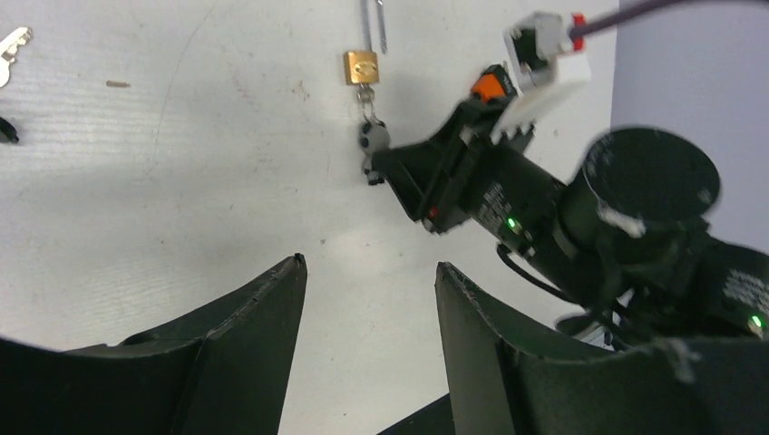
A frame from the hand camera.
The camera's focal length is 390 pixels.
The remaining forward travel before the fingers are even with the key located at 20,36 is 13 centimeters.
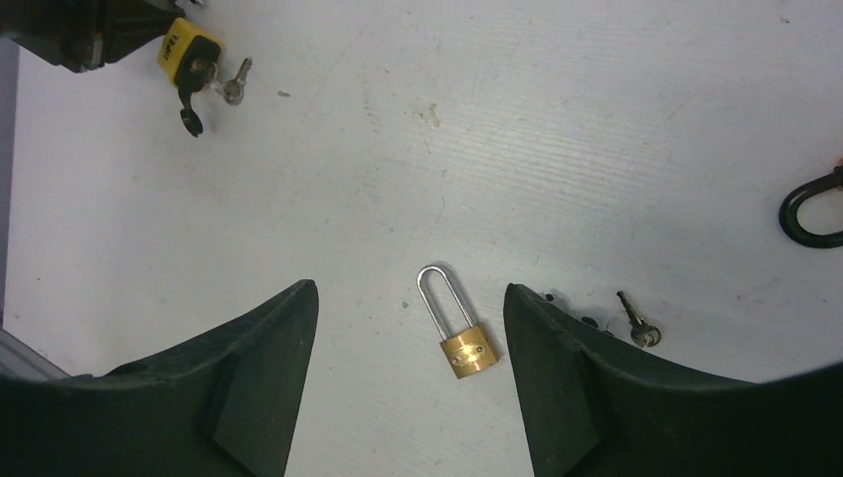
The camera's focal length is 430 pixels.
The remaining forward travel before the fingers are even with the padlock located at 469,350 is 4 centimeters.
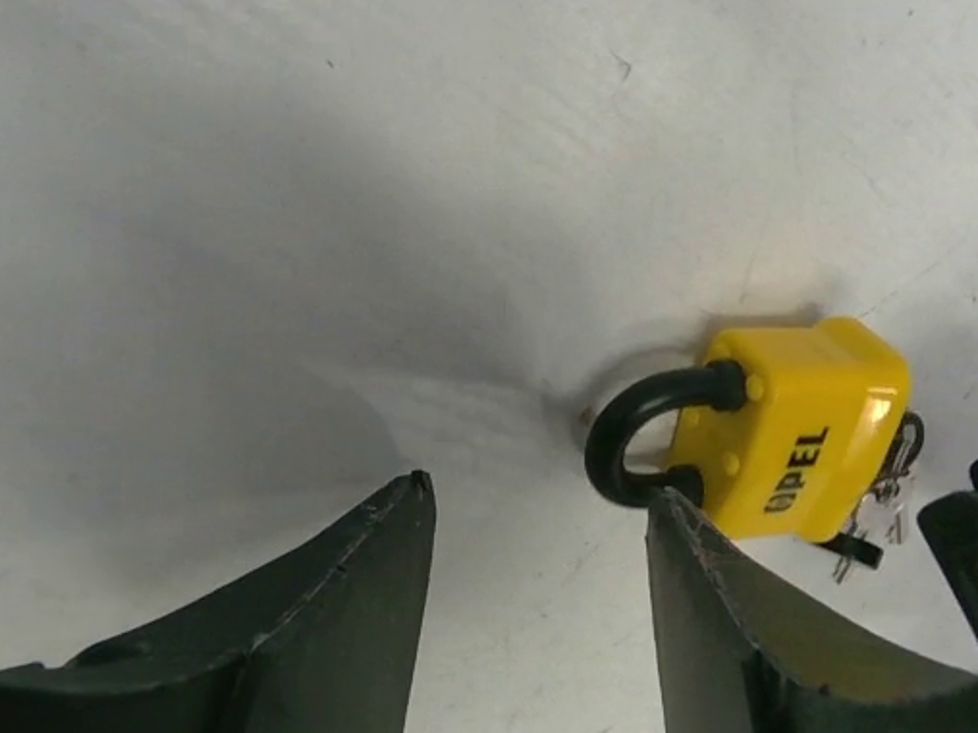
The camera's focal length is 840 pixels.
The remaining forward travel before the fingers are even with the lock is 2 centimeters.
